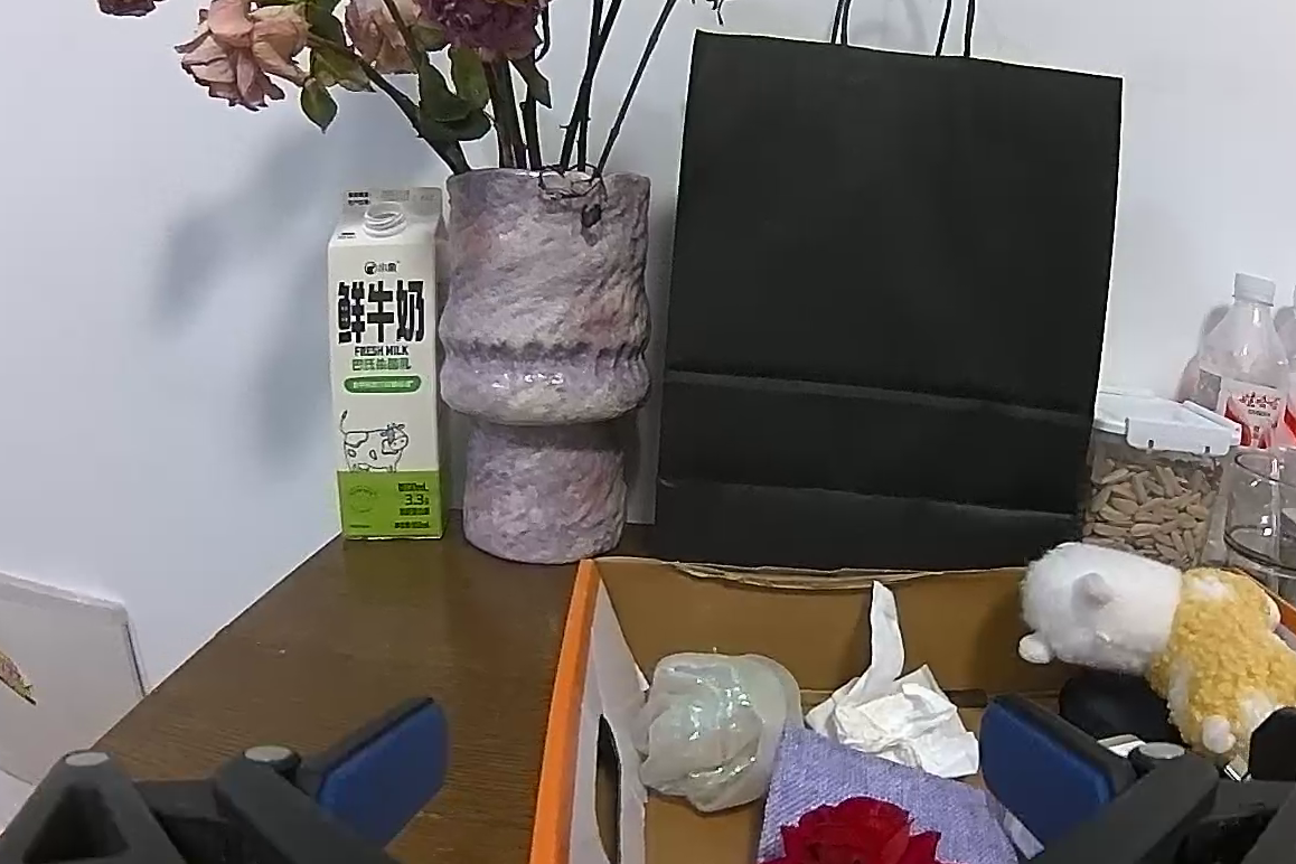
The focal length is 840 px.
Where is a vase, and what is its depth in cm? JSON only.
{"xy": [544, 315], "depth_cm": 46.1}
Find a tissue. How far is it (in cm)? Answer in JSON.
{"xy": [886, 714], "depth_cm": 33.9}
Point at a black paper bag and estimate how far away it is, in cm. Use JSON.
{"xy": [892, 250], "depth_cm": 45.3}
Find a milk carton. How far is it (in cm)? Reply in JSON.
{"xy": [383, 250], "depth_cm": 48.6}
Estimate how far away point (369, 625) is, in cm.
43.2
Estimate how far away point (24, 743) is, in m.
0.792
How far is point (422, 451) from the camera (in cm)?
53.0
